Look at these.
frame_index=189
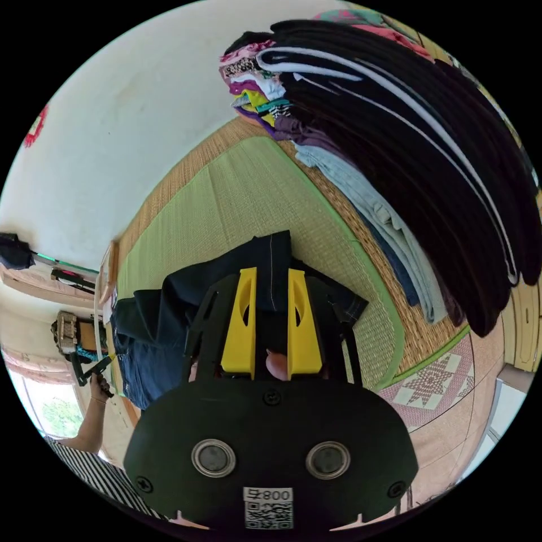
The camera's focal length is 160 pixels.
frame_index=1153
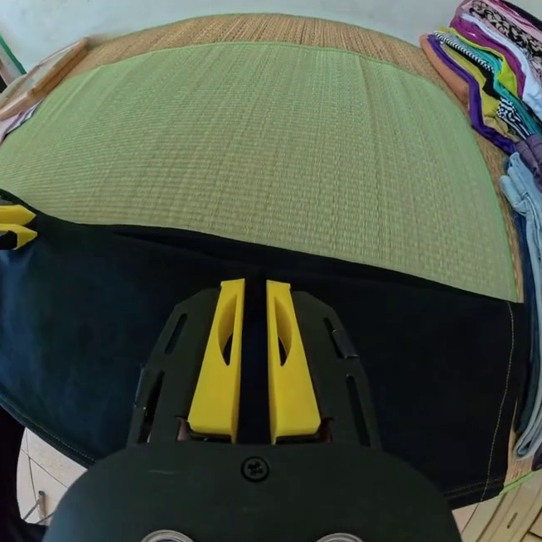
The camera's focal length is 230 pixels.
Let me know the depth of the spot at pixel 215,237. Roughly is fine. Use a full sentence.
The image puts the spot at pixel 215,237 at a depth of 6 in.

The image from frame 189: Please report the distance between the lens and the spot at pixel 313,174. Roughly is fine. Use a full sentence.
The spot at pixel 313,174 has a depth from the camera of 13 in.

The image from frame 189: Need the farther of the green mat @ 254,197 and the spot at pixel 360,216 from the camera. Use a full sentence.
Measured from the camera, the farther of the green mat @ 254,197 and the spot at pixel 360,216 is the green mat @ 254,197.

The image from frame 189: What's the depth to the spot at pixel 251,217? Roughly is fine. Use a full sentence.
In camera coordinates, the spot at pixel 251,217 has a depth of 14 in.

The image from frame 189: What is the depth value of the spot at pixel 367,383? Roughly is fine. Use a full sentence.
The depth at the spot at pixel 367,383 is 8 in.

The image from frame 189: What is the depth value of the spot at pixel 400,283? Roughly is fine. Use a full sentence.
The spot at pixel 400,283 sits 8 in from the camera.

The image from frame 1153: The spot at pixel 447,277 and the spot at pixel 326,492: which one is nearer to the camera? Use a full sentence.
Between the spot at pixel 447,277 and the spot at pixel 326,492, the one more in the foreground is the spot at pixel 326,492.

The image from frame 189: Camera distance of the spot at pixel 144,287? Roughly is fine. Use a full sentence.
The camera sees the spot at pixel 144,287 at a depth of 21 in.

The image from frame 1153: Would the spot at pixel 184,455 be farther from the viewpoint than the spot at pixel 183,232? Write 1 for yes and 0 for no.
0

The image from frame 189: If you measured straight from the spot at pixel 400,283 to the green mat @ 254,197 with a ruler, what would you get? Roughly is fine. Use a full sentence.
Taking depth into account, the spot at pixel 400,283 and the green mat @ 254,197 are 14 in apart.

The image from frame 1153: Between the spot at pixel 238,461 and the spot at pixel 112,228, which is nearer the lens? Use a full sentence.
In the comparison between the spot at pixel 112,228 and the spot at pixel 238,461, the closer to the camera is the spot at pixel 238,461.

